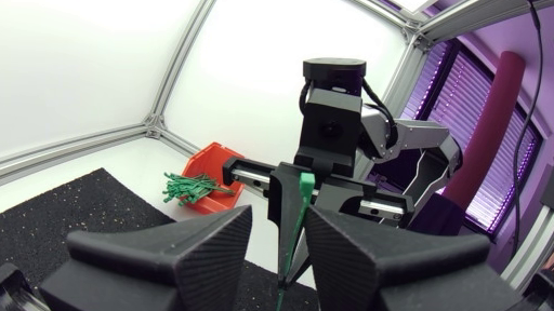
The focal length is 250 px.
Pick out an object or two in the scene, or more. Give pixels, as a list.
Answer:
- tie (306,186)

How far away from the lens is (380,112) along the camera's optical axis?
0.24 m

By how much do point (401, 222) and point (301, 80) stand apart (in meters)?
0.67

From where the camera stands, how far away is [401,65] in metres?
0.69

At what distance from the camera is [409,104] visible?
225.1 cm

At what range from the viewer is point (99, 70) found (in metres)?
0.47

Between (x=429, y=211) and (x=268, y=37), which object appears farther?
(x=429, y=211)

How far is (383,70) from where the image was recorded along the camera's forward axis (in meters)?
0.73

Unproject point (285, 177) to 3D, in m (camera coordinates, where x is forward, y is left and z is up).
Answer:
(0.177, -0.006, -0.016)

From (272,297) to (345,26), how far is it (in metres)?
0.80

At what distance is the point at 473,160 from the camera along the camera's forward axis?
1829 mm

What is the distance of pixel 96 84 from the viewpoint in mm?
489

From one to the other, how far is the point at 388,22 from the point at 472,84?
2360 mm

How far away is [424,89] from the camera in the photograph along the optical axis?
2.18 metres

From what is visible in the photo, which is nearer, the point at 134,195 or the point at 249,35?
the point at 134,195

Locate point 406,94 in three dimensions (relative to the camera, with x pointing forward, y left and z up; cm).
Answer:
(72.0, -43.1, 20.0)

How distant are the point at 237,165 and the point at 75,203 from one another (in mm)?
389

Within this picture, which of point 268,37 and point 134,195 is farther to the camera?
point 268,37
